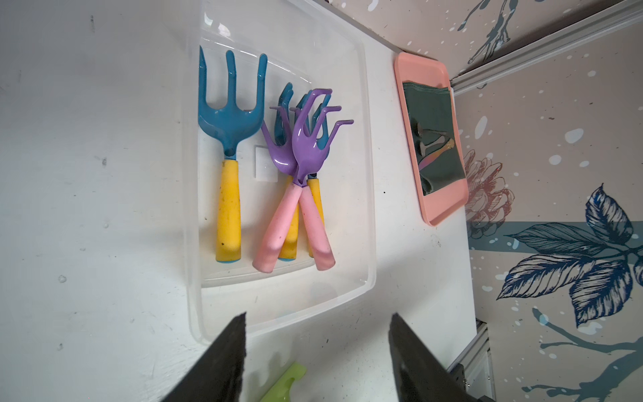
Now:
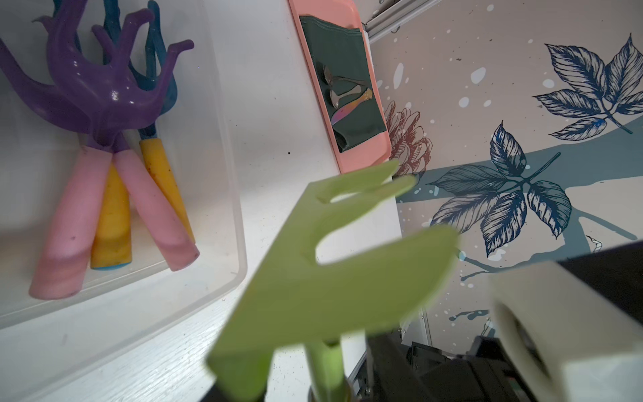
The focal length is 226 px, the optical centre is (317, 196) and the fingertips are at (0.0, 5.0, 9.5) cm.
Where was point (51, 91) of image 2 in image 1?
[279, 149]
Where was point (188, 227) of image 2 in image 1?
[328, 241]
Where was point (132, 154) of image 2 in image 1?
[308, 189]
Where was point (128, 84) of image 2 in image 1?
[314, 145]
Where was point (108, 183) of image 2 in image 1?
[296, 206]
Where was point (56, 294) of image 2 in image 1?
[265, 269]
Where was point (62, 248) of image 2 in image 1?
[274, 242]
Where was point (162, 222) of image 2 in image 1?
[320, 236]
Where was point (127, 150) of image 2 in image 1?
[307, 186]
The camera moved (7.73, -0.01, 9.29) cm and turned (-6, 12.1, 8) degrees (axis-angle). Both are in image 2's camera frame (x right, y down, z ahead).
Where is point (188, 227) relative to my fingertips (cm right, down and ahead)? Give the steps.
In image 1: (328, 241)
Lens distortion: small
Without the rotation = (328, 241) rotated by (6, -12.1, -8) degrees = (285, 218)
Disparity in x = 285 - 188 = 97 px
Pixels from centre = 285 - 317 = -32 px
Depth = (focal length * move right - pixels from centre * move ahead) / disparity = (226 * 7.73 - (-32) * 9.29) / 97 = (1746.98 - (-297.28)) / 97 = 2044.26 / 97 = 21.1 cm
Right of the camera ≈ -12.1 cm
Down from the camera ≈ 2.7 cm
Offset = (right, down, depth) - fingertips = (-12.1, 2.7, 21.1) - (0.0, 5.0, 9.5) = (-12.1, -2.3, 11.6) cm
Would closing now pinch that exact spot? no
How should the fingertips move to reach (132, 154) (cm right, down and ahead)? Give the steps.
In image 1: (308, 189)
Lens distortion: small
Without the rotation = (308, 189) rotated by (6, -12.1, -8) degrees = (256, 169)
Disparity in x = 256 - 132 = 124 px
Pixels from centre = 256 - 317 = -61 px
Depth = (focal length * move right - pixels from centre * move ahead) / disparity = (226 * 7.73 - (-61) * 9.29) / 124 = (1746.98 - (-566.69)) / 124 = 2313.67 / 124 = 18.7 cm
Right of the camera ≈ -15.4 cm
Down from the camera ≈ -3.2 cm
Offset = (right, down, depth) - fingertips = (-15.4, -3.2, 18.7) - (0.0, 5.0, 9.5) = (-15.4, -8.2, 9.2) cm
Would closing now pinch that exact spot? no
